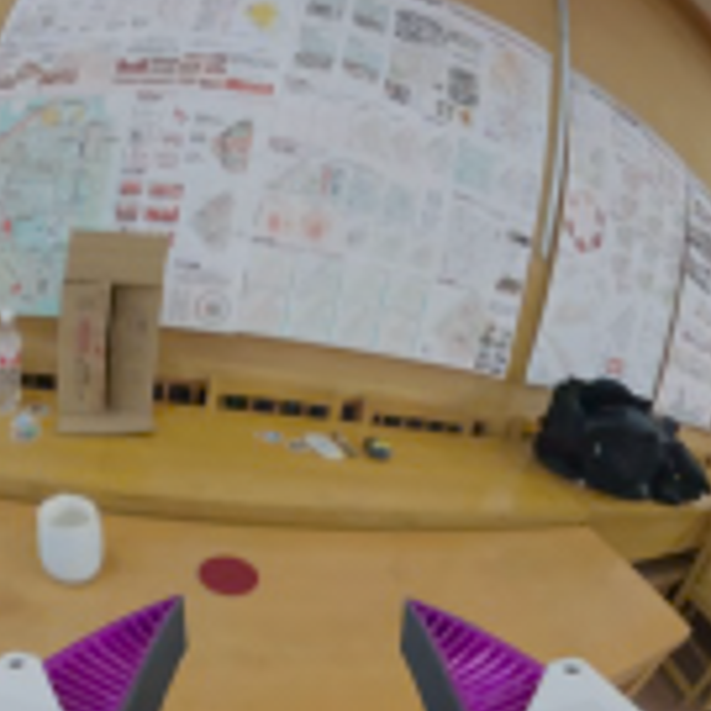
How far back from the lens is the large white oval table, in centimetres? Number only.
Large white oval table not visible.

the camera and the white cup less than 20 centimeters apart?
No.

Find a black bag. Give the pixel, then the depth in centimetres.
column 624, row 445, 112.6 centimeters

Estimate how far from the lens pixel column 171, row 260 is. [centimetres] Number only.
104.2

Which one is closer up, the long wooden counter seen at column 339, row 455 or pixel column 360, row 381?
long wooden counter seen at column 339, row 455

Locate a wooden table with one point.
column 287, row 645

